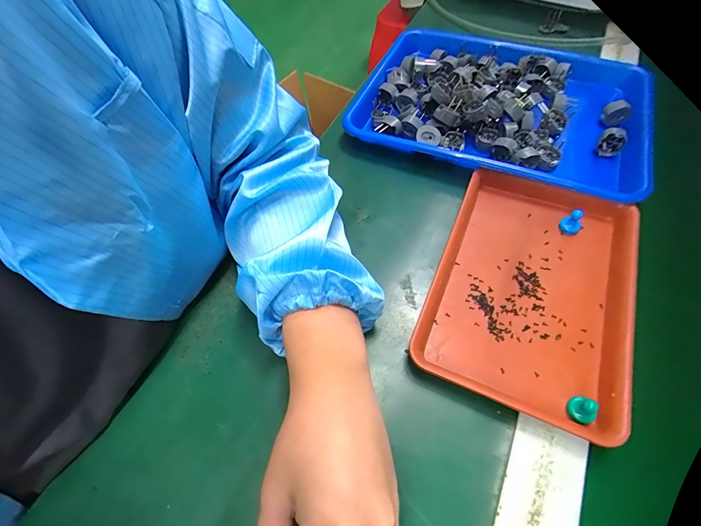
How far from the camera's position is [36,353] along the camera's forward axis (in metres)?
0.20

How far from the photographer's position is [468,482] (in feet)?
0.79

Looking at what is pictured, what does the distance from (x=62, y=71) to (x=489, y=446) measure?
0.34 m

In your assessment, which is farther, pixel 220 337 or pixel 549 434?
pixel 220 337

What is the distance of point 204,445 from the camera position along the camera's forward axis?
264 millimetres

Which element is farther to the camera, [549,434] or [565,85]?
[565,85]

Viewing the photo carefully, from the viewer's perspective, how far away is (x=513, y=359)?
0.925 ft

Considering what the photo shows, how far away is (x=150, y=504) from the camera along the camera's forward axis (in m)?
0.24

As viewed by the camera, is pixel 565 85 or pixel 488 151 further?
pixel 565 85

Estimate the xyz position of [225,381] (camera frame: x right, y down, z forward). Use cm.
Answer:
(-10.4, 9.8, 28.5)

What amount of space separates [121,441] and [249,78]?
304 millimetres

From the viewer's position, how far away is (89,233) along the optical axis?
197mm

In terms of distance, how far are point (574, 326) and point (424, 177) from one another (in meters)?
0.22

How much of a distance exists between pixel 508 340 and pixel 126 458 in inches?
12.54

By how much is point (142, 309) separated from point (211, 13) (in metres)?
0.21

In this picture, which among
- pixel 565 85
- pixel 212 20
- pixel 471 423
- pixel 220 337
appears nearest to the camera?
pixel 212 20

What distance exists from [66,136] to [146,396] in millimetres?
211

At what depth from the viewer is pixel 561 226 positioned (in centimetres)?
34.8

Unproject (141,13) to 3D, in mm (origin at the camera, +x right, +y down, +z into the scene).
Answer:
(-118, -141, 194)

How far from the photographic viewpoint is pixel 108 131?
7.31 inches

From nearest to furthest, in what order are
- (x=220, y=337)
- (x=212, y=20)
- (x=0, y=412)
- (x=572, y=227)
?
(x=0, y=412), (x=212, y=20), (x=220, y=337), (x=572, y=227)

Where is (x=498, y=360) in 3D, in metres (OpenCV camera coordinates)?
(0.122, 0.080, 0.282)

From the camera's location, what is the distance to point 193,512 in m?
0.24
